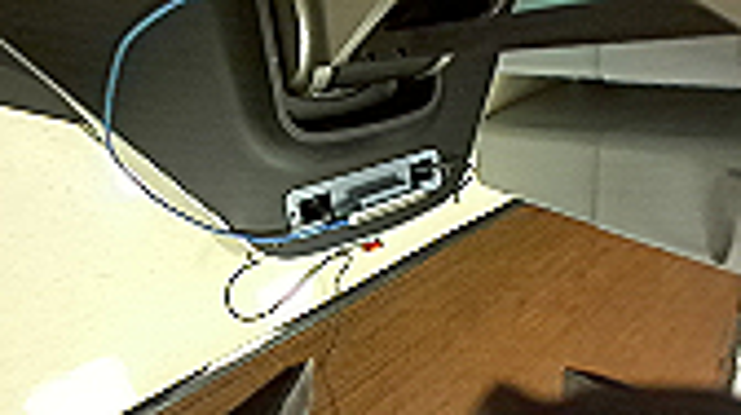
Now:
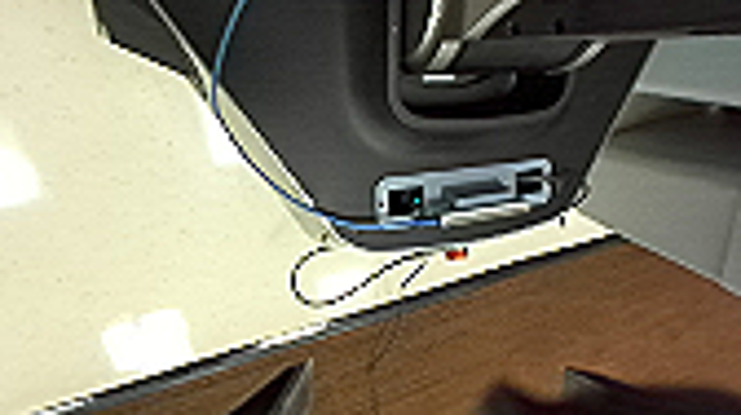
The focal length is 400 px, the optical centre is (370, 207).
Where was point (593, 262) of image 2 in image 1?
[500, 227]
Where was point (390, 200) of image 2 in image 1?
[301, 210]
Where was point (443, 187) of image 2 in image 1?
[346, 189]
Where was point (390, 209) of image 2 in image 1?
[302, 218]
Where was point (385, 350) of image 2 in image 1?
[332, 347]
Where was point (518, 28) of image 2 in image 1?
[373, 55]
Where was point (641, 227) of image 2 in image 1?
[532, 188]
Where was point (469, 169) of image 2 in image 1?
[367, 170]
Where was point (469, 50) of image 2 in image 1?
[342, 70]
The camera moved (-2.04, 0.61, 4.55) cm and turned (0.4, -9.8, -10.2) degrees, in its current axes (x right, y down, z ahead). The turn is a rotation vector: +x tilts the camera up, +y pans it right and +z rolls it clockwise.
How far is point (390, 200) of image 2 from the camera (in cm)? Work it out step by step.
In image 1: (301, 210)
Lens distortion: small
With the camera's turn undone = (301, 210) rotated by (-0.4, 9.8, 10.2) degrees = (370, 207)
Shift in x = 370 - 390 = -20 px
Pixels from centre = 370 - 370 = 0 px
Depth = (focal length · move right - pixels from centre · move ahead) / shift = (400 · (-2.04) - 0 · 4.55) / (-20) = (-816 - 0) / (-20) = -816 / (-20) = 40.8 cm
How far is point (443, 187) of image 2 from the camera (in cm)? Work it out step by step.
In image 1: (346, 189)
Lens distortion: small
With the camera's turn undone = (346, 189) rotated by (-0.4, 9.8, 10.2) degrees = (418, 194)
Shift in x = 418 - 443 = -25 px
Pixels from centre = 418 - 370 = 48 px
Depth = (focal length · move right - pixels from centre · move ahead) / shift = (400 · (-2.04) - 48 · 4.55) / (-25) = (-816 - 218.4) / (-25) = -1034.4 / (-25) = 41.4 cm
